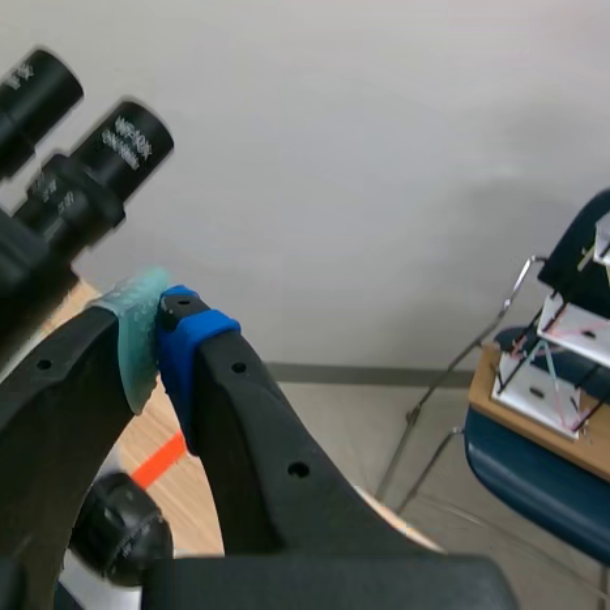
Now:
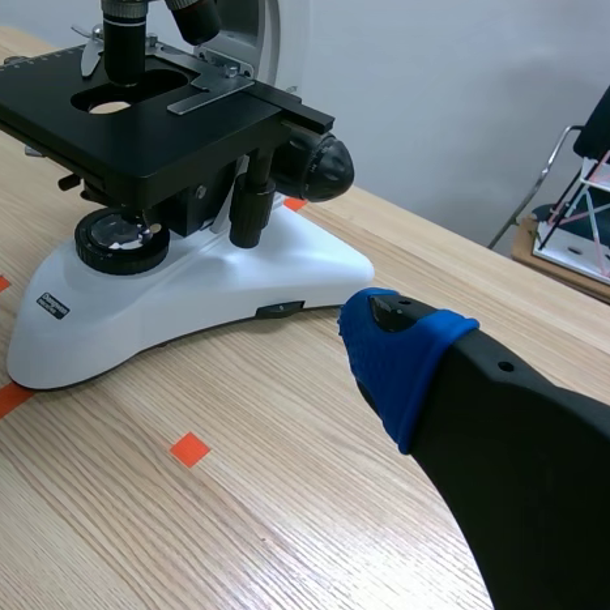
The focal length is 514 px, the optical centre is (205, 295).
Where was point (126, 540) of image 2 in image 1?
out of view
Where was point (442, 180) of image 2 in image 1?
[408, 288]
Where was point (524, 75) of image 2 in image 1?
[489, 193]
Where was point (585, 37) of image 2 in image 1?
[551, 160]
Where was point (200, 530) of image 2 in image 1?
out of view
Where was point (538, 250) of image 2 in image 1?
[497, 393]
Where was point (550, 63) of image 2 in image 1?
[516, 183]
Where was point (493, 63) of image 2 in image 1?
[456, 181]
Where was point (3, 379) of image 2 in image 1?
out of view
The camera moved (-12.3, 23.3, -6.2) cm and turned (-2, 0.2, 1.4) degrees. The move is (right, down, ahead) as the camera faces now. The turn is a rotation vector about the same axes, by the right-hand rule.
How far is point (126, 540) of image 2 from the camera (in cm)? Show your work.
Match in image 1: out of view, so can't triangulate
Depth by eye ≈ 28.4 cm
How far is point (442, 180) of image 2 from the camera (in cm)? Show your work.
Match in image 1: (408, 288)
Lens distortion: small
With the camera's turn undone = (408, 288) rotated by (2, -0.2, -1.4) degrees = (406, 265)
Shift in y = 265 - 180 = 85 px
Pixels from centre = 265 - 295 = -30 px
Depth = (focal length × move down - pixels from centre × move ahead) / shift = (514 × 23.3 - (-30) × (-6.2)) / 85 = (11976.2 - 186) / 85 = 11790.2 / 85 = 138.7 cm
